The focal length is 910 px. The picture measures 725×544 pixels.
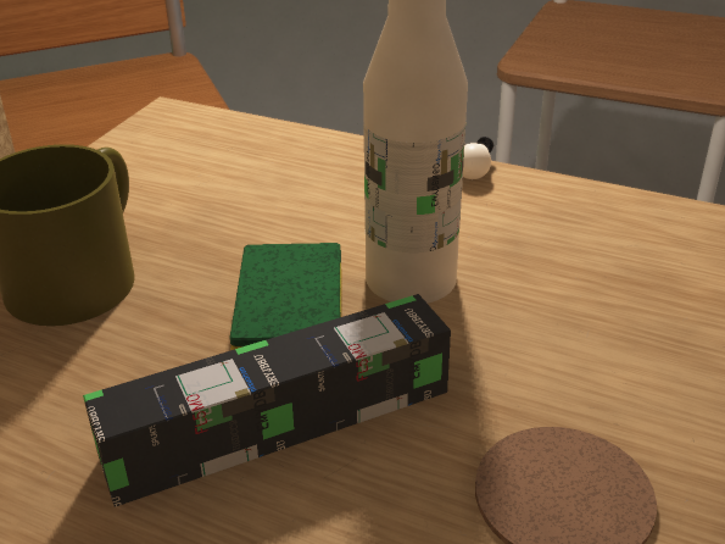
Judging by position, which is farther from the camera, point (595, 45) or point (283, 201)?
point (595, 45)

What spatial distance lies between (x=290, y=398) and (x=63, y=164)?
0.248 meters

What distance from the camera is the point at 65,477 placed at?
0.466 meters

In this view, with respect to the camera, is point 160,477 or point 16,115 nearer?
point 160,477

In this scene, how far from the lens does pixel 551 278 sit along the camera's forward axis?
60.2 centimetres

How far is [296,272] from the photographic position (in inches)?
22.02

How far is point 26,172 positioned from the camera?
589 millimetres

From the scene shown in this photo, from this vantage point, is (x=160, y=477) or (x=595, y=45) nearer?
(x=160, y=477)

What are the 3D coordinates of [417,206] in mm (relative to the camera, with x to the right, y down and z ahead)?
(32, -38, 538)

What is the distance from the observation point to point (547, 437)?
48.1 centimetres

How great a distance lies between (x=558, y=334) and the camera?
1.822ft

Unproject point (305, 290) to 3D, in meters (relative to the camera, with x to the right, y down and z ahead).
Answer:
(-0.034, 0.011, 0.544)

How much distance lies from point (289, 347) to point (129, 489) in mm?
107

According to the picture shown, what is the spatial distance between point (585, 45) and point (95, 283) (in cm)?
142.0

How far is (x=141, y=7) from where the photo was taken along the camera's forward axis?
1702 millimetres

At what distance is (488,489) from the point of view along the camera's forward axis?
45.3cm

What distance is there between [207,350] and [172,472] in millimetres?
107
